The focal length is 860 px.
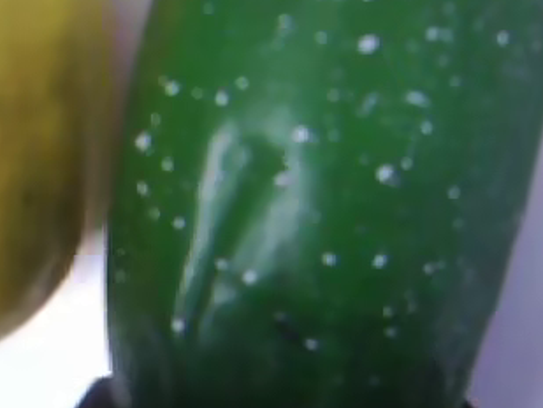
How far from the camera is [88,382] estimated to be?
13.5cm

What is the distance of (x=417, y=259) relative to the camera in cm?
7.7

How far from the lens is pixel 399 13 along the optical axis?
2.84 inches

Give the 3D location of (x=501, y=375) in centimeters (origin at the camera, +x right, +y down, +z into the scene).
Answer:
(3.1, 2.3, 11.6)

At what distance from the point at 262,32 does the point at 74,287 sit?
0.069 metres

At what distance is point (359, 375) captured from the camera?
0.259 ft

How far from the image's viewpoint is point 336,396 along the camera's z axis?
79 mm

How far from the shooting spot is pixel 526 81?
77mm

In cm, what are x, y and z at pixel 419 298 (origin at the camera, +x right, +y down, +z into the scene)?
(1.3, 0.9, 7.8)

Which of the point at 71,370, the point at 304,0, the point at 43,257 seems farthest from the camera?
the point at 71,370

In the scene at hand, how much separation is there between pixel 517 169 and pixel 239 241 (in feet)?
0.088

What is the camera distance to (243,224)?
0.076 m

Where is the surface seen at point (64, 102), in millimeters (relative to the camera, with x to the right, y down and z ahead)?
(-22, -11, 94)

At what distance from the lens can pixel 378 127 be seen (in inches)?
2.88

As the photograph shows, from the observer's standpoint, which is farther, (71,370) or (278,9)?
(71,370)

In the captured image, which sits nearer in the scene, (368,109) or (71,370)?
(368,109)

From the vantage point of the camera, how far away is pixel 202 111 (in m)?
0.076

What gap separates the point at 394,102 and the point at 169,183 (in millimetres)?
21

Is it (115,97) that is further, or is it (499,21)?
(115,97)

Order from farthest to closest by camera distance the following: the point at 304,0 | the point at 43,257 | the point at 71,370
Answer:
the point at 71,370
the point at 43,257
the point at 304,0

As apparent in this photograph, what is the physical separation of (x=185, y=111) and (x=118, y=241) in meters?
0.017
